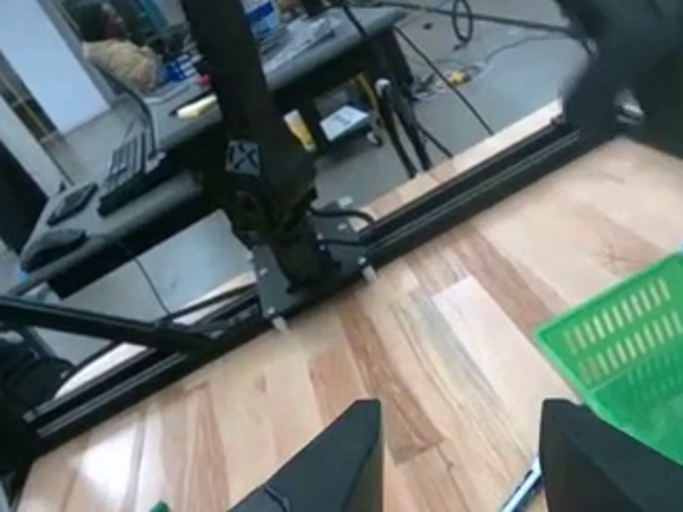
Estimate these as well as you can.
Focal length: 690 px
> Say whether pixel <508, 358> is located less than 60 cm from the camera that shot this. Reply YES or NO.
YES
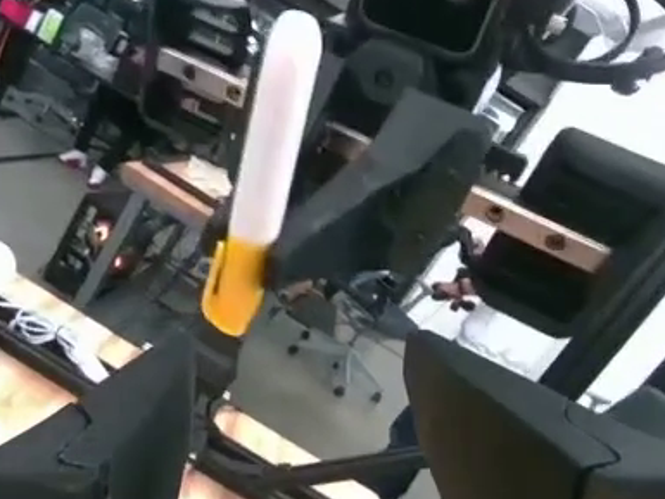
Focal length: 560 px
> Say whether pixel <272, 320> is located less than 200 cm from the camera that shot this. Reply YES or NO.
NO
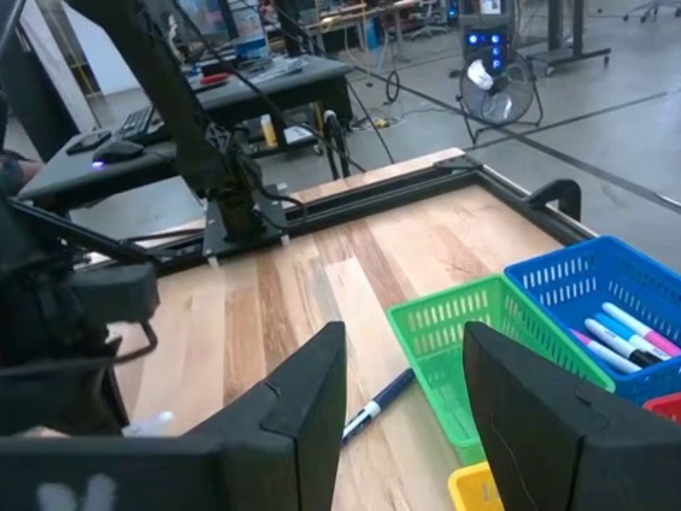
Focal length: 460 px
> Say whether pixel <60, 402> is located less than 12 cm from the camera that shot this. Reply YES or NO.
NO
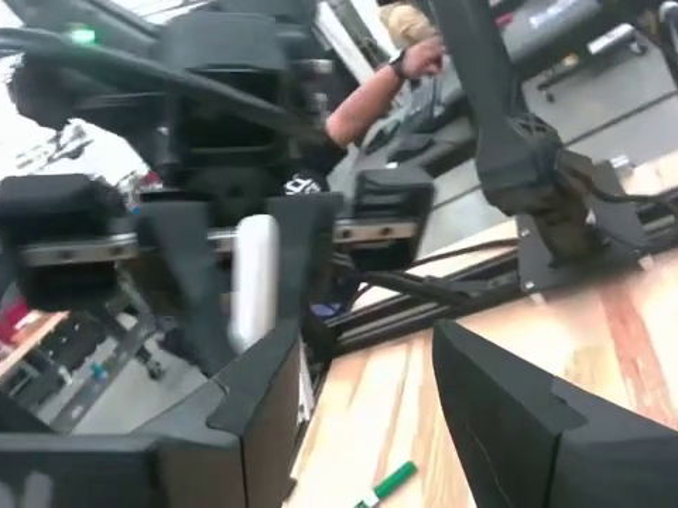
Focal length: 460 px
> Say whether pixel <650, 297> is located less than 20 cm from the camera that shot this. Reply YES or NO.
NO
